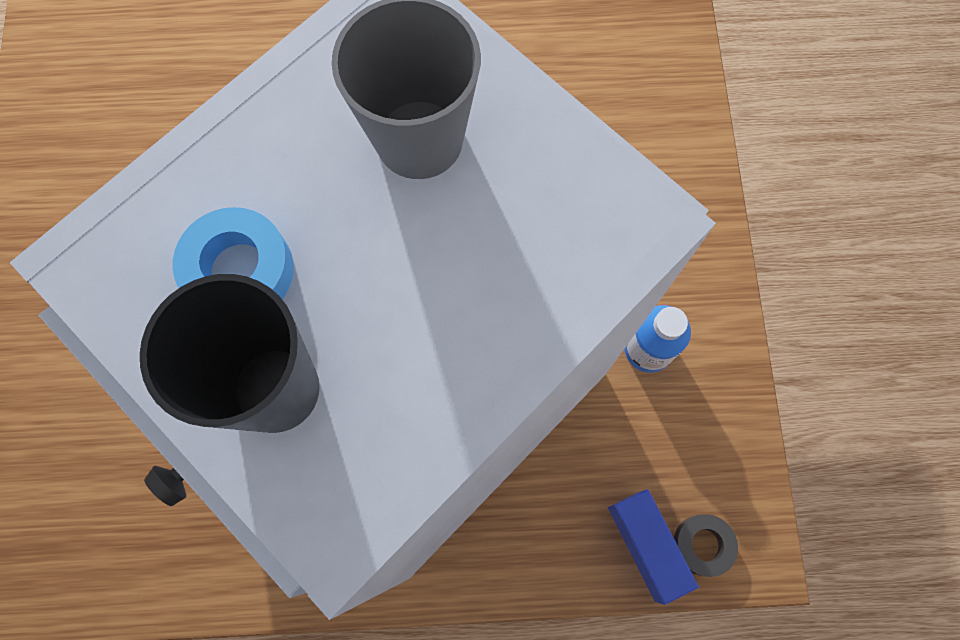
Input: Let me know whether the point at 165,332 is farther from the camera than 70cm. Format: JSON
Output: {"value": false}
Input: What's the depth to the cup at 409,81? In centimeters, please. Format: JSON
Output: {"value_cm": 43.9}
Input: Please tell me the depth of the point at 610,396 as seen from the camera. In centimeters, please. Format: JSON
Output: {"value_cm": 83.1}
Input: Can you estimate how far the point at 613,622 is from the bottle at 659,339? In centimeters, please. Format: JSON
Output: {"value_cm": 80.6}
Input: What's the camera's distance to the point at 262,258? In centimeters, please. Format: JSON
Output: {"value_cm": 41.3}
